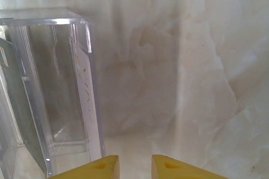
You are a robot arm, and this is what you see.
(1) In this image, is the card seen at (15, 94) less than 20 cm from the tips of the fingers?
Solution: Yes.
